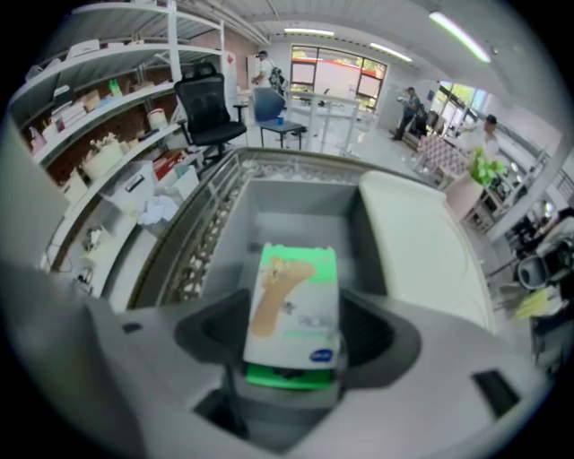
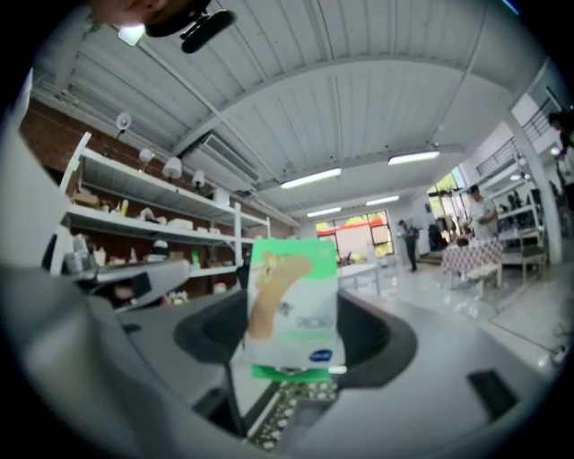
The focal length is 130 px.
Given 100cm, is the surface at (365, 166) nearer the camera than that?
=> no
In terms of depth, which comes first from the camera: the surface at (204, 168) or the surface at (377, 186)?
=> surface at (204, 168)
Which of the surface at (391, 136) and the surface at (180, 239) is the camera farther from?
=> surface at (391, 136)
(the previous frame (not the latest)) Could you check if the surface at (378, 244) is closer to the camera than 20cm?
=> yes
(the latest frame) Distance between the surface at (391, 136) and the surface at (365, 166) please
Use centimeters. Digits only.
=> 81.0
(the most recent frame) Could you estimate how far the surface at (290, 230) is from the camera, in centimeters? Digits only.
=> 622.8
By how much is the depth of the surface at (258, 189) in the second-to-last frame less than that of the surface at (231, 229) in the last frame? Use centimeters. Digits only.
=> 254.2
